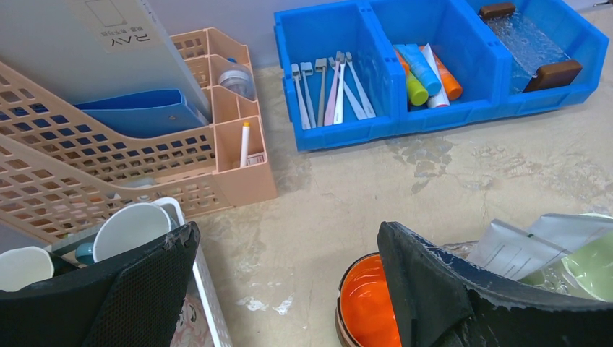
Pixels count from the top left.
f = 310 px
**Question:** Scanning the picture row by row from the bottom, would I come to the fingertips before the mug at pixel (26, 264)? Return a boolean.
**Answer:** false

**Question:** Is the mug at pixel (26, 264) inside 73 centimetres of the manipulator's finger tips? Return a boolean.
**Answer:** true

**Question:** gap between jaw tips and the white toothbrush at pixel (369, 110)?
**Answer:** 0.412 metres

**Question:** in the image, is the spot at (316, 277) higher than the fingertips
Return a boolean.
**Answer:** false

